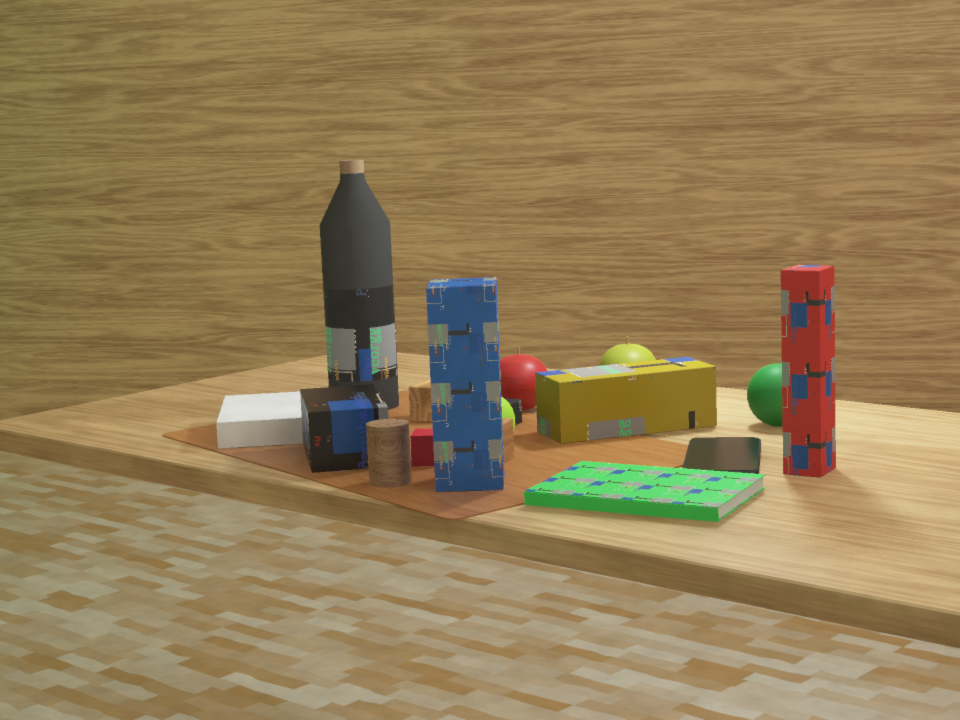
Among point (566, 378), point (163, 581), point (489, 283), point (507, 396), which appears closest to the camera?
point (489, 283)

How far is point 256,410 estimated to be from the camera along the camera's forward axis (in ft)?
6.661

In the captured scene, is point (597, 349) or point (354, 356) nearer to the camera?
point (354, 356)

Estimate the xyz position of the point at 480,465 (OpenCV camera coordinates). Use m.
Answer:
(0.001, 0.105, 1.722)

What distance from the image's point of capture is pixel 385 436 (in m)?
1.749

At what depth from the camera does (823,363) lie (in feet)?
5.634

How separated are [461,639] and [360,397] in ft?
5.235

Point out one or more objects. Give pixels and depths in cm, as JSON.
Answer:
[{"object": "bottle", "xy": [358, 287], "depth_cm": 212.7}, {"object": "cylinder", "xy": [389, 453], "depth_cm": 175.1}]

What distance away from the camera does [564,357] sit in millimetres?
5155

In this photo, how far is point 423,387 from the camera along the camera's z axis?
2.070 meters

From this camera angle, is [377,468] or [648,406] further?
[648,406]

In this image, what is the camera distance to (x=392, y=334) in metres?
2.164

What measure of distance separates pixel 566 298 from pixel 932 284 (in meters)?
1.049

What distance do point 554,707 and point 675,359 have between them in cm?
116.8

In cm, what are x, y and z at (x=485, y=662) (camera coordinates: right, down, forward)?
(1.0, 57.1, 326.7)

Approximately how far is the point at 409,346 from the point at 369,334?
3125mm

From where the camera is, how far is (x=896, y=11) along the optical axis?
187.79 inches

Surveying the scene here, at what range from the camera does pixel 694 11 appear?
4.896 m
